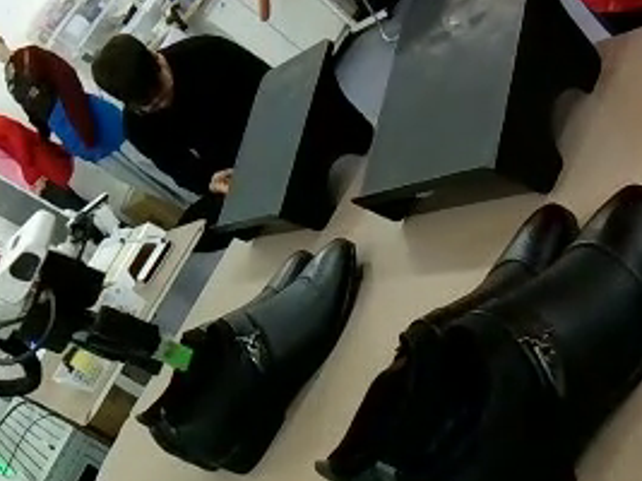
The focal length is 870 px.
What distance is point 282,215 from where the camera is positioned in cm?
104.7

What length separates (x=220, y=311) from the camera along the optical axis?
3.940 feet

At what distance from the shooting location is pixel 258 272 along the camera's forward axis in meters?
1.155

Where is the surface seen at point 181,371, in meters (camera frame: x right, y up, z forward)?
(-0.138, -0.129, 0.848)

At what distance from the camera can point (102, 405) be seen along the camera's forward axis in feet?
6.462

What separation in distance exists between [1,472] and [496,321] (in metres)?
2.055

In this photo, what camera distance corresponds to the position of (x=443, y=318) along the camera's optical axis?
0.555 metres

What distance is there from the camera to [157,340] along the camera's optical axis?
83.1cm

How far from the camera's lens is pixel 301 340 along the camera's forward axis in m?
0.854

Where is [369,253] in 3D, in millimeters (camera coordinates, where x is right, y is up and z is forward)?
(51, -13, 922)

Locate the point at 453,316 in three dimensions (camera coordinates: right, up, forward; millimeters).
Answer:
(86, -48, 559)

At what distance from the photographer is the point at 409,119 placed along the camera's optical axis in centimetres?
83.0

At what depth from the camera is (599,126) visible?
0.711 m

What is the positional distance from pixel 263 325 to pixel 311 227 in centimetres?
22.5

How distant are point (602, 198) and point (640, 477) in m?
0.254

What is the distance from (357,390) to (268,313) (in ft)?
0.491
